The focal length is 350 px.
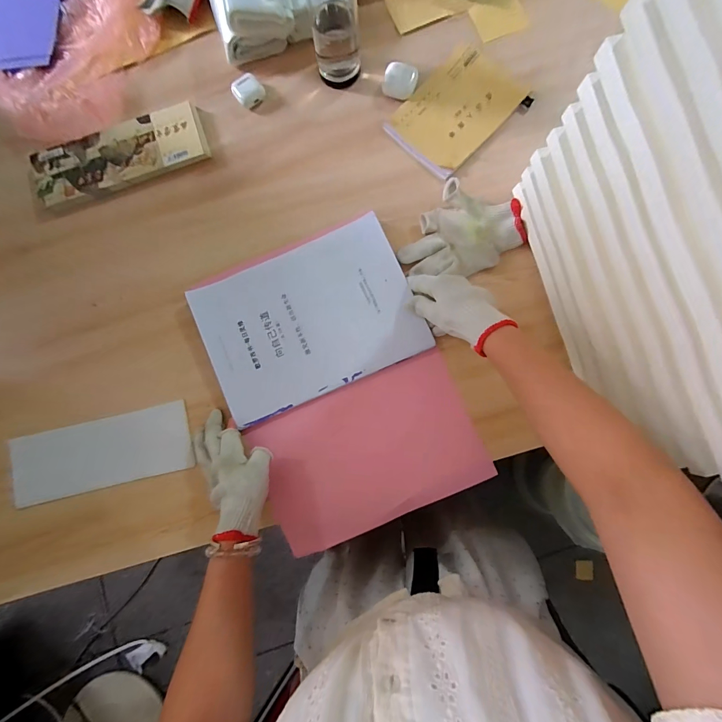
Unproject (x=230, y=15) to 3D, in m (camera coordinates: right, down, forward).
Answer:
(-0.182, -0.482, 0.482)

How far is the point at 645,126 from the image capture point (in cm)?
27.6

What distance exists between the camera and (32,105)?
545 mm

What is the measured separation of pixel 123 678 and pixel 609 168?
1949 mm

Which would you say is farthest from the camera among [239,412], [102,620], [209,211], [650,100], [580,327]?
[102,620]

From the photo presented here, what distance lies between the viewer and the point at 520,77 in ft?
1.717

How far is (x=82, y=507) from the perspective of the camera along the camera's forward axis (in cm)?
49.2

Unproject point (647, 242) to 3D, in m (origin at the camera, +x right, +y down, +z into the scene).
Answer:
(0.251, -0.103, 0.302)

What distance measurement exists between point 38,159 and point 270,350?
0.480 m

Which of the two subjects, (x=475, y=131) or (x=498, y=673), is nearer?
(x=498, y=673)

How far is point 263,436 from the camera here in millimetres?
477

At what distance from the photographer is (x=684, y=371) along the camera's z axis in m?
0.296

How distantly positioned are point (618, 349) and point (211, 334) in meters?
0.502

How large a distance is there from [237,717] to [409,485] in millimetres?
290

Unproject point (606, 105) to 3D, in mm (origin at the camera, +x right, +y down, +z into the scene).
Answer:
(218, -227, 308)

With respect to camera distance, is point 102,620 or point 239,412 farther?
point 102,620

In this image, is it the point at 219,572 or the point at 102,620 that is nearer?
the point at 219,572

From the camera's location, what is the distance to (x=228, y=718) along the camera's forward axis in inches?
12.57

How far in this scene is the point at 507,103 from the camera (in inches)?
20.55

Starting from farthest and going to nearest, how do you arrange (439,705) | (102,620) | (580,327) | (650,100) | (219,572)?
(102,620) > (580,327) > (219,572) > (650,100) > (439,705)

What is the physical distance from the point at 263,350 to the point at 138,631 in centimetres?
144.8

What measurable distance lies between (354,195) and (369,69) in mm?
206

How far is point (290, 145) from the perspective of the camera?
1.806 feet
